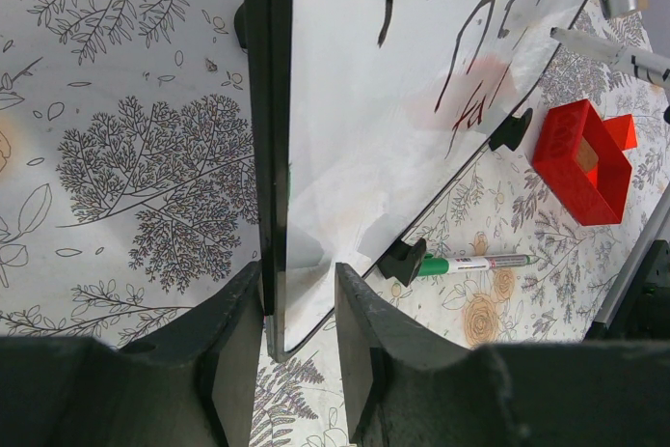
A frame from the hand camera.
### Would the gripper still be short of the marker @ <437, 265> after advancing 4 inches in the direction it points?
No

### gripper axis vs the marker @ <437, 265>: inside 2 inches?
No

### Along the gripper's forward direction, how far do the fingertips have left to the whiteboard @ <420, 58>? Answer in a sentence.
Along where the gripper points, the separation between its tips and the whiteboard @ <420, 58> is 0.7 inches.

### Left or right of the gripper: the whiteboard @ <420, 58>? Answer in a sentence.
For alignment with the whiteboard @ <420, 58>, the direction of travel is right.

